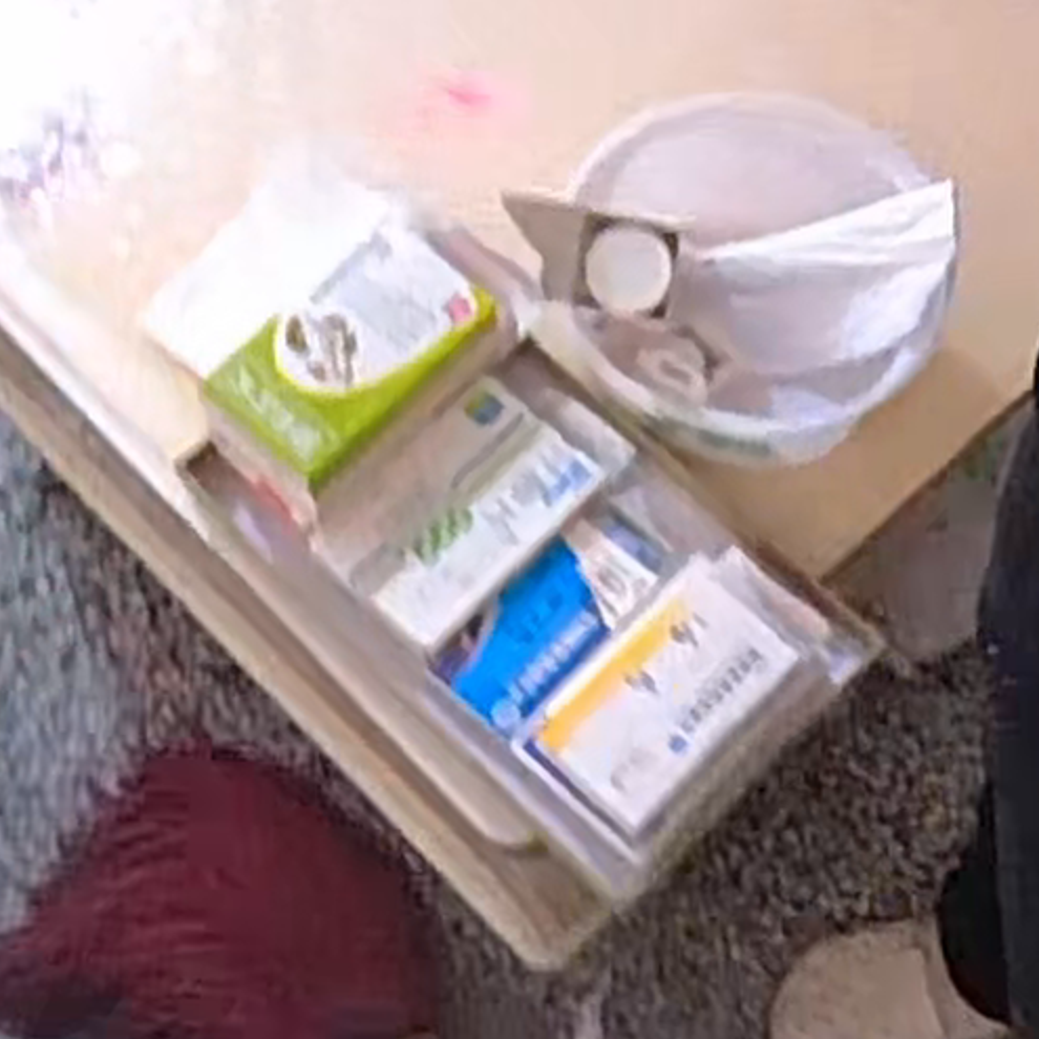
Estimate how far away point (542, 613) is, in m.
0.727
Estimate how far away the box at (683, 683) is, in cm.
70.8
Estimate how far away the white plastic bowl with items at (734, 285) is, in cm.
76.2
